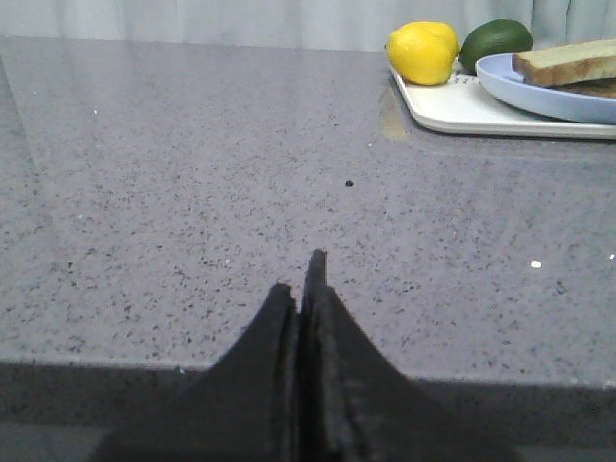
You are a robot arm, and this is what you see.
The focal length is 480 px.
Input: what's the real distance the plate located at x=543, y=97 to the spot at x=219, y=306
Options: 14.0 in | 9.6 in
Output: 14.0 in
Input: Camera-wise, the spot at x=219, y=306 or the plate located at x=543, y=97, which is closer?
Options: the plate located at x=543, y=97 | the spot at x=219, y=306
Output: the spot at x=219, y=306
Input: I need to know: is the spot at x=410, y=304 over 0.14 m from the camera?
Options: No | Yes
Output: Yes
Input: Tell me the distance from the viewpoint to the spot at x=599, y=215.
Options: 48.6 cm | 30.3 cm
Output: 30.3 cm
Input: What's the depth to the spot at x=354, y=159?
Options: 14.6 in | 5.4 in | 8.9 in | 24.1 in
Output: 14.6 in
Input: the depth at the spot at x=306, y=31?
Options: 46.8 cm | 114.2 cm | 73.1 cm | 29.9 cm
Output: 73.1 cm
